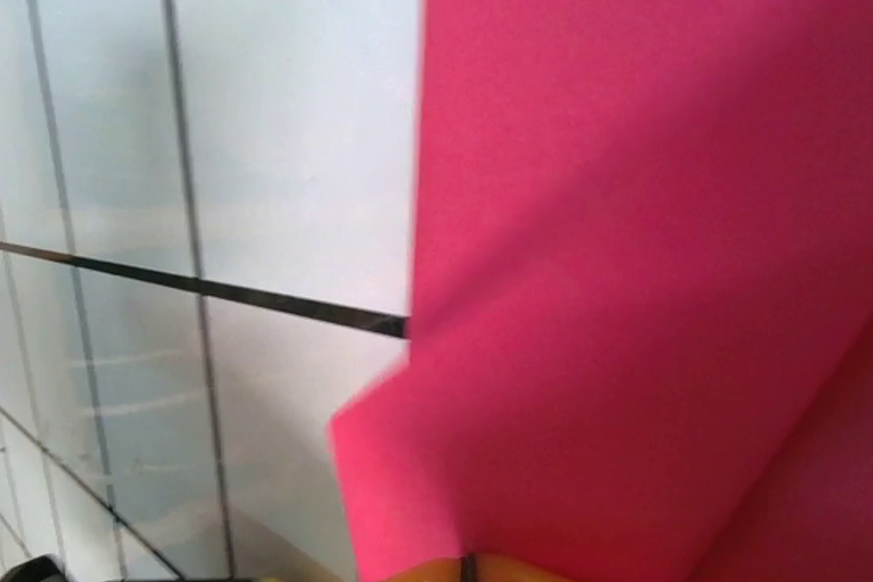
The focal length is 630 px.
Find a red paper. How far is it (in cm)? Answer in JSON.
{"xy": [687, 172], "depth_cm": 6.5}
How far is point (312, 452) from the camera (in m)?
0.135
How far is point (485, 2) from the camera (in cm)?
7.8
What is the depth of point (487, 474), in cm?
9.1
